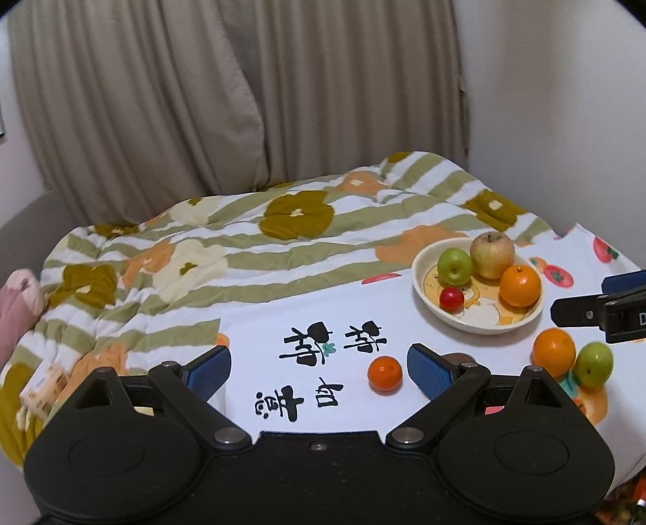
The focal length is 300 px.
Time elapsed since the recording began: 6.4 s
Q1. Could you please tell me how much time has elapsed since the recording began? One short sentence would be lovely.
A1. 6.4 seconds have elapsed since the recording began.

Q2. Please give distance of the spot at pixel (x=368, y=500) from the small tangerine at pixel (x=384, y=374). Answer in inches. Reply in plain English.
A2. Somewhere around 10.2 inches.

Q3. Can you measure the spot at pixel (x=207, y=147) to the striped flowered quilt at pixel (x=250, y=242) (inches)? Reply in plain English.
A3. Estimated: 21.6 inches.

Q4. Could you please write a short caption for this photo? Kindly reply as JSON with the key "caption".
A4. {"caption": "A robot gripper in front of a bed and a white cloth set with fruit"}

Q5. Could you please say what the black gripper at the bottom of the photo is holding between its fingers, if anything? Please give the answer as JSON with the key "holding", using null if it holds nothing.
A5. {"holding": null}

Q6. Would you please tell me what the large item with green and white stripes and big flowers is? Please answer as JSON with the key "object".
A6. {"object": "quilt"}

